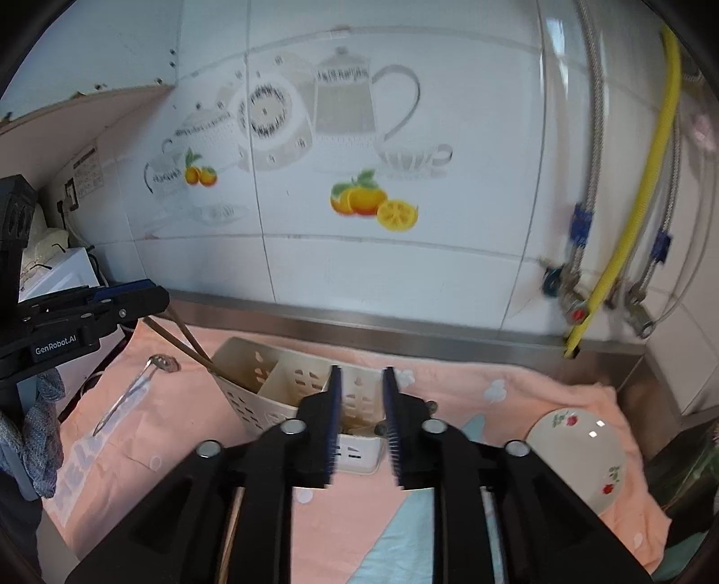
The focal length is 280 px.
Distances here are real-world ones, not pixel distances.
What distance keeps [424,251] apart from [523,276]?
0.130 m

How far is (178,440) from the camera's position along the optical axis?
0.315 m

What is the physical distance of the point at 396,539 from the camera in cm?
22.7

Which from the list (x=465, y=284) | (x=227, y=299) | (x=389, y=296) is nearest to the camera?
(x=465, y=284)

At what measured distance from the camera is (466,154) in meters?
0.237

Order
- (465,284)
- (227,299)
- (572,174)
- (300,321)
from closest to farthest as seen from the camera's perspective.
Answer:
(572,174)
(465,284)
(300,321)
(227,299)

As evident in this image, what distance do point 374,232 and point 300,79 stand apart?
7.95 inches

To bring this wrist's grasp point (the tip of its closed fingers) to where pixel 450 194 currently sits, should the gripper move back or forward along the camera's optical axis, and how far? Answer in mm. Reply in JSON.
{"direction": "forward", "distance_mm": 137}

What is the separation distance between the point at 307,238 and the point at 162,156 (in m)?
0.276

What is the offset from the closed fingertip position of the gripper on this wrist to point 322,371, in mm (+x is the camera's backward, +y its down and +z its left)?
(-159, 34, 39)

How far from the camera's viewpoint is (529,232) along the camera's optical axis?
0.265 meters

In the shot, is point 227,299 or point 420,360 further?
point 227,299

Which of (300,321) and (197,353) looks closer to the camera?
(197,353)

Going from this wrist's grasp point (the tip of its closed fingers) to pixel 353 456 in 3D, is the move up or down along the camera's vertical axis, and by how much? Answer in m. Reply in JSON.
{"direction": "down", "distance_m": 0.131}

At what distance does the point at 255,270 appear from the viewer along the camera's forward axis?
0.383m

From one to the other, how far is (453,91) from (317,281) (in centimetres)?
28.8

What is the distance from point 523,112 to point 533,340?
0.290 meters

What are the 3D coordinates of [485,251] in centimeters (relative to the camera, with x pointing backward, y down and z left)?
(-29.3, -6.3, -14.7)

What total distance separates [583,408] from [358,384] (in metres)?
0.358

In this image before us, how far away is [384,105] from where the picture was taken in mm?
225

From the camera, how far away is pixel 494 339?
336mm

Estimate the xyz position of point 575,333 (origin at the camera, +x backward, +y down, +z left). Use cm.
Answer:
(-30.3, 3.9, -30.9)

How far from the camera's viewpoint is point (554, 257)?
27.0 cm

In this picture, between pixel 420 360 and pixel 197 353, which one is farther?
pixel 420 360

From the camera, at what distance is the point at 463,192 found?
261 mm

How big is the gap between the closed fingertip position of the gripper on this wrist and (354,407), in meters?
0.190

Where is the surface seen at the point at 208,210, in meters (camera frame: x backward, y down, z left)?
(-0.337, -0.137, 0.216)
